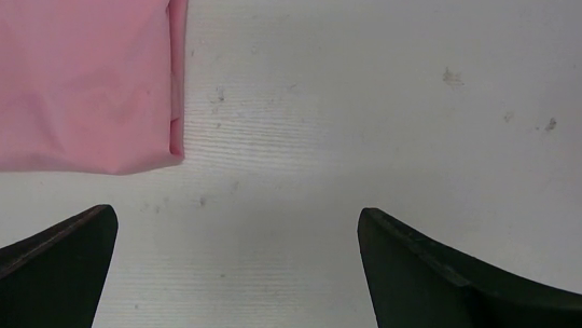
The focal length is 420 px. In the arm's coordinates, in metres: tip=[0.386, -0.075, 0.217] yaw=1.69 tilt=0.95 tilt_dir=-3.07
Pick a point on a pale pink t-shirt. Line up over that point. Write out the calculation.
Pale pink t-shirt: pixel (49, 14)
Spot straight below the gripper: (231, 201)
Offset right in the image ≈ -0.143 m
Offset up in the image ≈ 0.143 m
Image right, in the arm's axes = (cos(yaw), sin(yaw)) = (cos(1.69), sin(1.69)) = (-0.119, 0.993)
Image up, in the arm's axes = (-sin(yaw), cos(yaw)) = (-0.993, -0.119)
Move = offset right · image right + offset up · image up = -0.143 · (-0.119, 0.993) + 0.143 · (-0.993, -0.119) = (-0.125, -0.159) m
Target = tip + move = (0.386, -0.075) + (-0.125, -0.159) = (0.261, -0.234) m
Distance to move = √((-0.125)² + (-0.159)²) = 0.202 m
Already lined up (within 0.02 m)? 0.202 ≥ 0.02, so no
